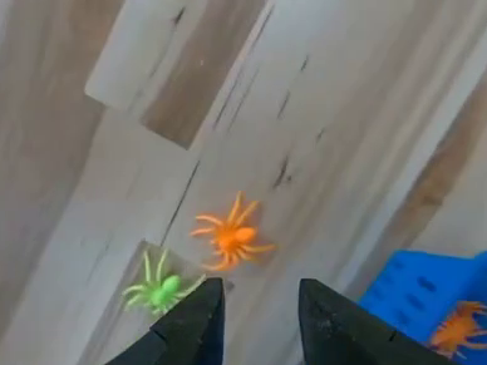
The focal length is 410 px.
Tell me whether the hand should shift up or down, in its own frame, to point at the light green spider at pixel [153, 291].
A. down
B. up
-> A.
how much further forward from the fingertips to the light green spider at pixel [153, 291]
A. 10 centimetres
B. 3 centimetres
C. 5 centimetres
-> C.
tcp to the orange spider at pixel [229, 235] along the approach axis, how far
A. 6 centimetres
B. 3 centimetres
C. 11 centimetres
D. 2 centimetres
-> A.
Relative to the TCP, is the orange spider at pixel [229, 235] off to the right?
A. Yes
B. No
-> B.
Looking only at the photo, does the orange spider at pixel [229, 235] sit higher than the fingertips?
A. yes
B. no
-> A.
